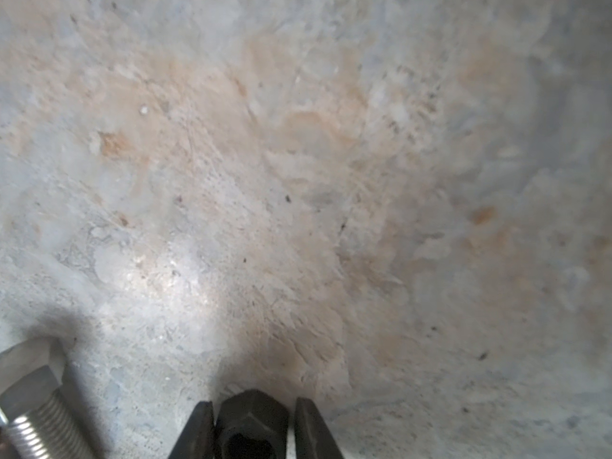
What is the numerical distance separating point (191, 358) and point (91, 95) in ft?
0.243

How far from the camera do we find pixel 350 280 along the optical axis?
3.43 inches

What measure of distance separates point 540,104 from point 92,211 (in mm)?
111

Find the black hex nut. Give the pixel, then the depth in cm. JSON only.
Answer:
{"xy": [250, 438], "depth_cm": 9.1}

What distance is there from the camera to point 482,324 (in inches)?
3.55

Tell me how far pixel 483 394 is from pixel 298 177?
7.5 cm

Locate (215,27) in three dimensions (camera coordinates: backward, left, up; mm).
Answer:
(-72, 21, 44)

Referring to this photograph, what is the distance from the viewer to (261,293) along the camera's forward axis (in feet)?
0.288

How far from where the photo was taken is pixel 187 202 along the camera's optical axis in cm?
8.1

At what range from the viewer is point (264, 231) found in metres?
0.084

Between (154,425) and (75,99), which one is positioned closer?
(75,99)

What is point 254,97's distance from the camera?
7.6 cm

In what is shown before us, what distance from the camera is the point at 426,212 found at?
8.3 centimetres

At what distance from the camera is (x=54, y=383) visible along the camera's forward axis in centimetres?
8.1

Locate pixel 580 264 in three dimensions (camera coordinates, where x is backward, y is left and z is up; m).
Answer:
(-0.086, -0.063, -0.008)

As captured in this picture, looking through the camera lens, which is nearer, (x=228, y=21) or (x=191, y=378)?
(x=228, y=21)

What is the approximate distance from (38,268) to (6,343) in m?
0.032
